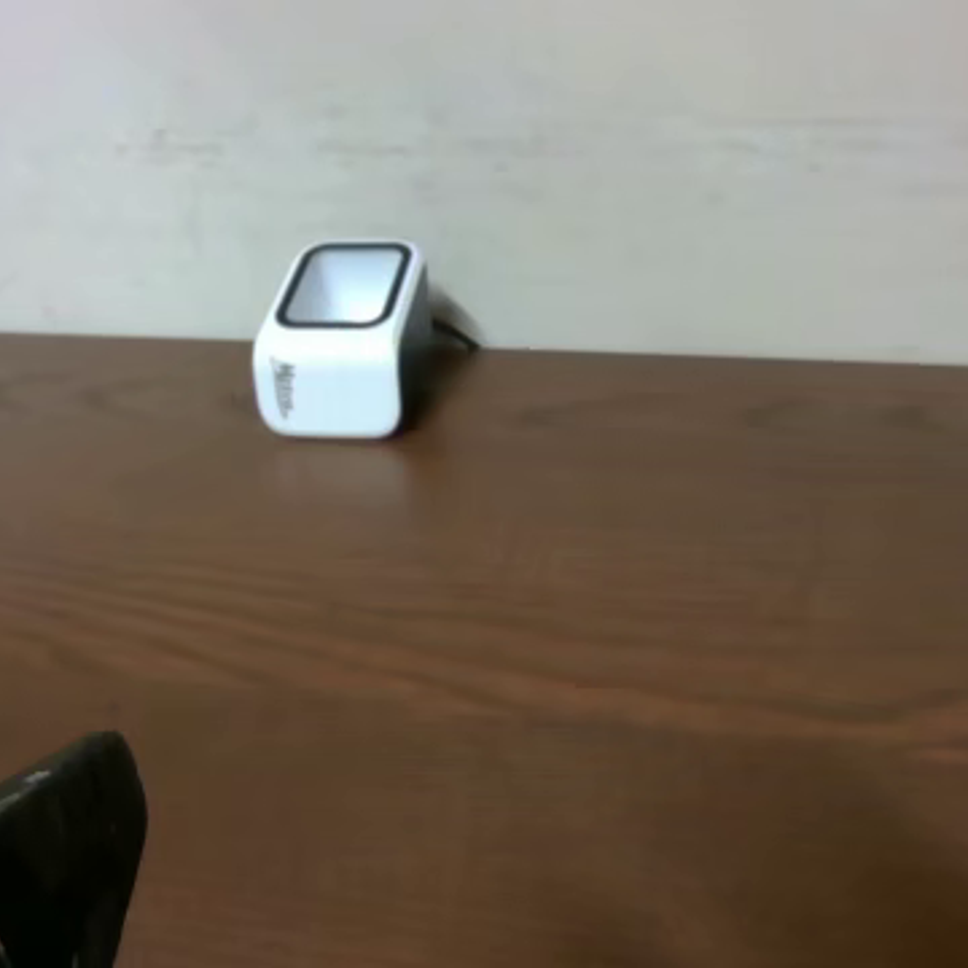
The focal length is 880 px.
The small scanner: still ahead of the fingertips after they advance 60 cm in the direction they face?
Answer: No
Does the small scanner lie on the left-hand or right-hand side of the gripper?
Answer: Left
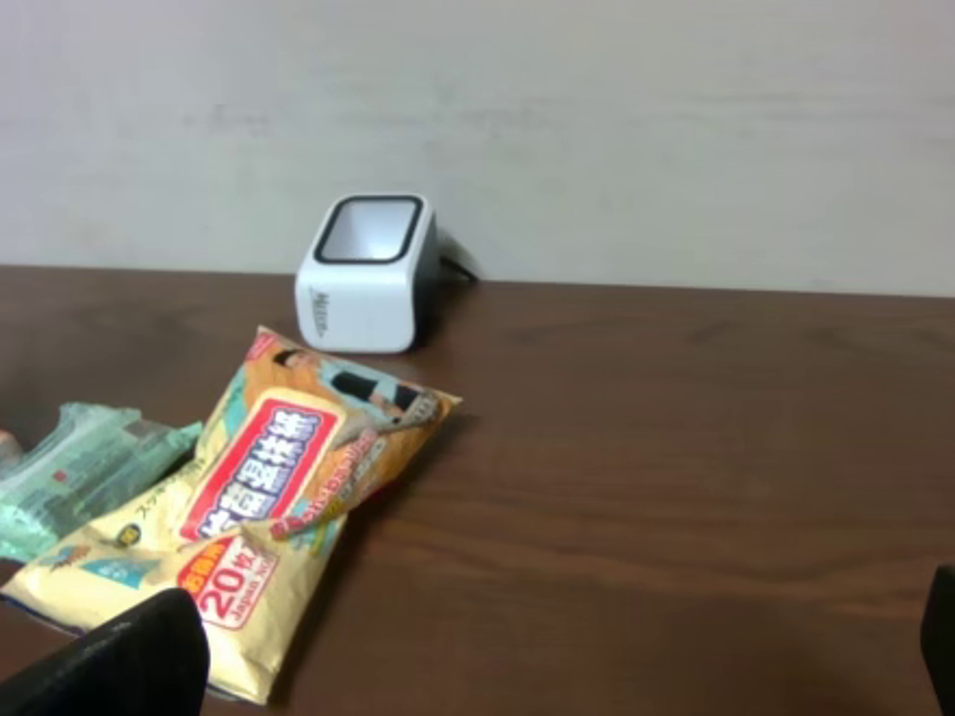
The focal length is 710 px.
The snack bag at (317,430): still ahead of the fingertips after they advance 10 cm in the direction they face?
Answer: Yes
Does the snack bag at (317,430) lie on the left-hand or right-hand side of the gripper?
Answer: Left
